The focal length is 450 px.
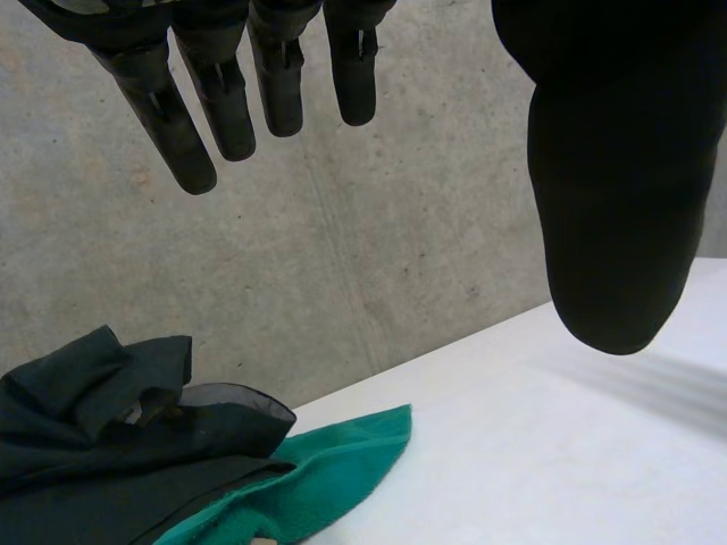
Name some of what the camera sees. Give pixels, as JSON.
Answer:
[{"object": "dark garment", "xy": [114, 425]}]

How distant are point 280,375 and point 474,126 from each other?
1.774ft

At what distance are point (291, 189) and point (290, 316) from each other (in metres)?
0.201

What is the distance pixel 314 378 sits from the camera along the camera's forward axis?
2.403 feet

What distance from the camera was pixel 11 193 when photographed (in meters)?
0.586

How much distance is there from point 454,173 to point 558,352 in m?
0.346

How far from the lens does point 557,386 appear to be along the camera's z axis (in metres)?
0.541

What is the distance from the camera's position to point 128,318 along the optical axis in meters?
0.641

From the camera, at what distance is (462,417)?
538 millimetres

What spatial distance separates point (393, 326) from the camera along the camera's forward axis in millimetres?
768

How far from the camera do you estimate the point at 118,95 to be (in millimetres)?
614

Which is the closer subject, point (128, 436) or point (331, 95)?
point (128, 436)

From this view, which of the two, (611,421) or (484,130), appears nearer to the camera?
(611,421)

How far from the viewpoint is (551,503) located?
0.365 meters

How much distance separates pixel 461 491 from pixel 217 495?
217 mm

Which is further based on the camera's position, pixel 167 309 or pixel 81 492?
pixel 167 309

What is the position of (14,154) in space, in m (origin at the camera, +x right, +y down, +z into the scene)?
(-0.462, -0.160, 0.583)

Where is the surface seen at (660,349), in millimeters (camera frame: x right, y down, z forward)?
(370, 91, 552)
